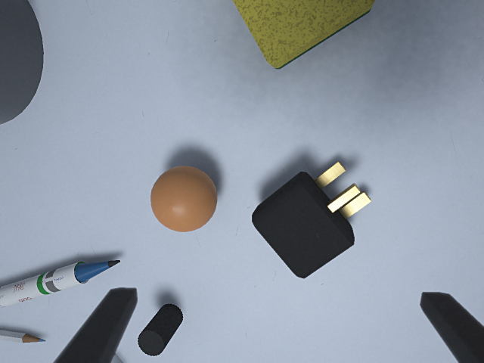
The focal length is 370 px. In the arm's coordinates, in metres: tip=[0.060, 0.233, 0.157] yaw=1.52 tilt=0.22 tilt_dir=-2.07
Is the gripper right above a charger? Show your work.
Charger: pixel (308, 221)
Where the gripper would land: (298, 214)
Error right in the image ≈ 0.006 m
Error up in the image ≈ -0.004 m
Image right, in the arm's axes = (cos(yaw), sin(yaw)) = (cos(1.52), sin(1.52)) = (0.051, 0.999)
Image up, in the arm's axes = (-sin(yaw), cos(yaw)) = (-0.999, 0.051)
Move = error right · image right + error up · image up = 0.006 · (0.051, 0.999) + (-0.004) · (-0.999, 0.051) = (0.004, 0.006) m
Target = tip + move = (0.060, 0.233) + (0.004, 0.006) = (0.064, 0.239) m
Distance to move = √(0.004² + 0.006²) = 0.007 m
Lined up (within 0.02 m)? 0.007 < 0.02, so yes
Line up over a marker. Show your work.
Marker: pixel (51, 281)
Where the gripper would land: (298, 214)
Error right in the image ≈ -0.166 m
Error up in the image ≈ -0.066 m
Image right, in the arm's axes = (cos(yaw), sin(yaw)) = (cos(1.52), sin(1.52)) = (0.051, 0.999)
Image up, in the arm's axes = (-sin(yaw), cos(yaw)) = (-0.999, 0.051)
Move = error right · image right + error up · image up = -0.166 · (0.051, 0.999) + (-0.066) · (-0.999, 0.051) = (0.057, -0.169) m
Target = tip + move = (0.060, 0.233) + (0.057, -0.169) = (0.117, 0.064) m
Distance to move = √(0.057² + (-0.169)²) = 0.178 m
Already lined up (within 0.02 m)? 0.178 ≥ 0.02, so no
